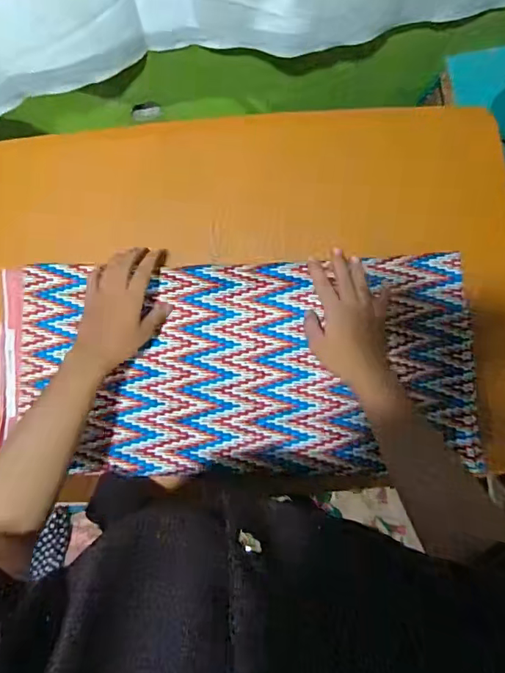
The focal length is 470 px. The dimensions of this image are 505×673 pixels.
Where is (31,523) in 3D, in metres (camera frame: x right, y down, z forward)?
(-0.189, 0.150, 0.399)

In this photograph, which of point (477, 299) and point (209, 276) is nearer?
point (209, 276)

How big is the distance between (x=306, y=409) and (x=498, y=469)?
27.6 cm

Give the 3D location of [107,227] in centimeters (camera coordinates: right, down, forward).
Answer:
(-20.9, -16.0, 63.2)

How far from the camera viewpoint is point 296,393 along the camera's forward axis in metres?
0.613

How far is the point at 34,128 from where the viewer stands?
750mm

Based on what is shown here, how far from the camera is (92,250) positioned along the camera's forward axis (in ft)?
2.043

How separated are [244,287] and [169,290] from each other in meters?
0.094

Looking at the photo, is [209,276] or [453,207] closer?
[209,276]

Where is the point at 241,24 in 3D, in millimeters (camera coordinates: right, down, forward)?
(-20, -455, 630)

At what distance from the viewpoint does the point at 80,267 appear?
580 mm

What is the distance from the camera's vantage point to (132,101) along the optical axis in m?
0.850

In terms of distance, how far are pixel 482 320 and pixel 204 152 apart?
0.448m

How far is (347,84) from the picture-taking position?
90.9 cm

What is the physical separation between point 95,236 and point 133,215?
61 mm

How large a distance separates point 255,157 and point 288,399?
0.334 metres

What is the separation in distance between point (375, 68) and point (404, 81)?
6.1cm

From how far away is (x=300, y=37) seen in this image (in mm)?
648

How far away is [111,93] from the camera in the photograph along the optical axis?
2.582 feet

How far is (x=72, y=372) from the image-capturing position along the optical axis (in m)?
0.472
